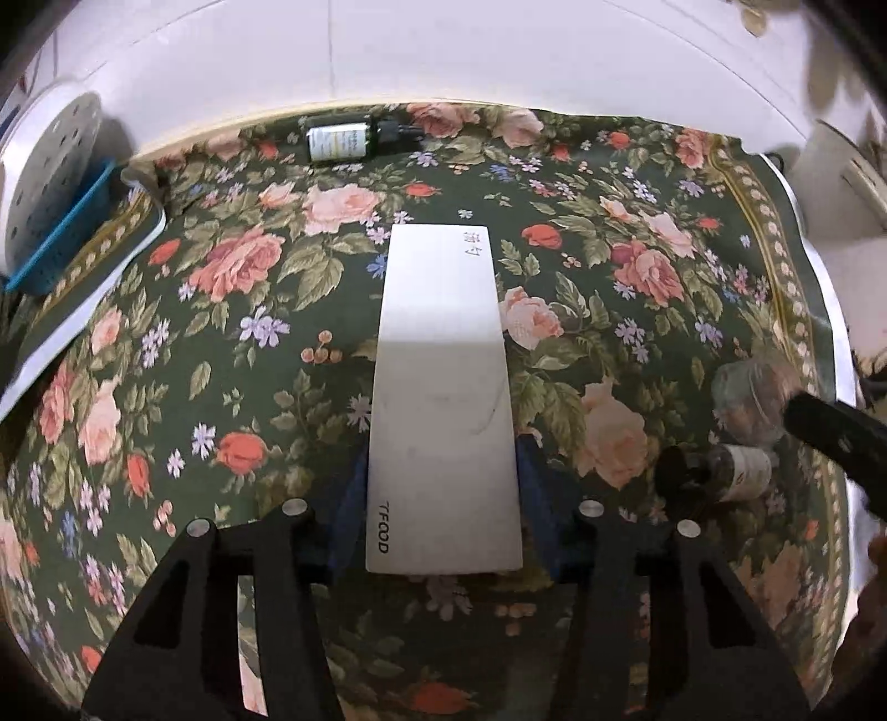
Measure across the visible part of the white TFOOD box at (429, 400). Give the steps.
Physical size ≈ 4.7 cm
Opposite edges: (373, 400), (510, 400)
Size in the image = 510 - 373 = 137 px
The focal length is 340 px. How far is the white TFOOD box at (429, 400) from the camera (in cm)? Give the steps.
Distance = focal length · physical size / size in the image = 340 · 4.7 / 137 = 11.7 cm
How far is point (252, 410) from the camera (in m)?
0.125
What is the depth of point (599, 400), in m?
0.141
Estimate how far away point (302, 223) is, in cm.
18.5
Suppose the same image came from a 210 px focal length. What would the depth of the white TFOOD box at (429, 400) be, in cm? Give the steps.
Distance = focal length · physical size / size in the image = 210 · 4.7 / 137 = 7.2 cm
